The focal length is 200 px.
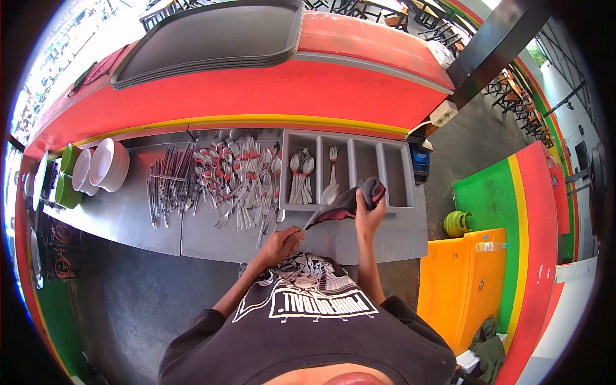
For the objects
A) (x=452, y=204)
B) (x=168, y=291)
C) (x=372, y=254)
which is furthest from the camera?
(x=452, y=204)

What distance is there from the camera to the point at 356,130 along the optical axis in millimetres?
699

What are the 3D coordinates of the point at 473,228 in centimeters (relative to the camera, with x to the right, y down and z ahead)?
(162.6, 34.1, 137.2)

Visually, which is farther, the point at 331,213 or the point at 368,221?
the point at 331,213

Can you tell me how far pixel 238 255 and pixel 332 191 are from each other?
40.7 cm

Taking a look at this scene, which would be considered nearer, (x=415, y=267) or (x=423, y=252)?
(x=423, y=252)

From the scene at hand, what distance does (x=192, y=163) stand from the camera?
2.180 ft

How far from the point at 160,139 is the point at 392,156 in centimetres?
103.3

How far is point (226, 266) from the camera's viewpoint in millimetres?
1363

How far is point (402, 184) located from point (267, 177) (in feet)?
1.72

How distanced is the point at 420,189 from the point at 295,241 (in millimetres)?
627

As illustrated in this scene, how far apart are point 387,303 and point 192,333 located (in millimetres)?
426

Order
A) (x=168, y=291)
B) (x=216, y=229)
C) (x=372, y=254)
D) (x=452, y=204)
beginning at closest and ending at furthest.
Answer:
(x=372, y=254) < (x=216, y=229) < (x=168, y=291) < (x=452, y=204)

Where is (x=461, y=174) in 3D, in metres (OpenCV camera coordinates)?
(1.890, -0.227, 1.826)

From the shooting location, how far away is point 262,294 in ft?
1.03

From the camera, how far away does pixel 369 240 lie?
44.6cm

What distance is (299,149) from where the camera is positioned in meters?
0.71

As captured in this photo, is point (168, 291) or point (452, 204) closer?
point (168, 291)

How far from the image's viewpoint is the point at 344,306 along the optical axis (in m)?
0.27

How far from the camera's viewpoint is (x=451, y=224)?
58.37 inches

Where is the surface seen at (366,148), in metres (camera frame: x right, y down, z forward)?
(0.231, -0.170, 0.720)

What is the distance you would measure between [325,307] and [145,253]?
70.78 inches

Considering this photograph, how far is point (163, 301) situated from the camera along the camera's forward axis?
46.14 inches
